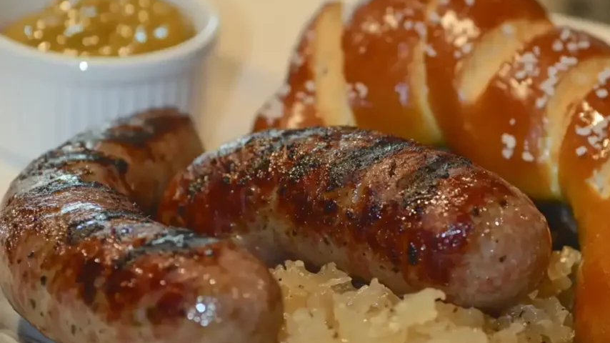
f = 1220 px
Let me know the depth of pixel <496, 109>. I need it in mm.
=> 383
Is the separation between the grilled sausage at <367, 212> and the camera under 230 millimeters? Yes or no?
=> no
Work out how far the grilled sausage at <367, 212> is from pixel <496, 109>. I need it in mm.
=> 85
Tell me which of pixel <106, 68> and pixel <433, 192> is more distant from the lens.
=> pixel <106, 68>
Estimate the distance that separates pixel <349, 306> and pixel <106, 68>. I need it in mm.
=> 135
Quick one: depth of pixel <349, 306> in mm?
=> 314
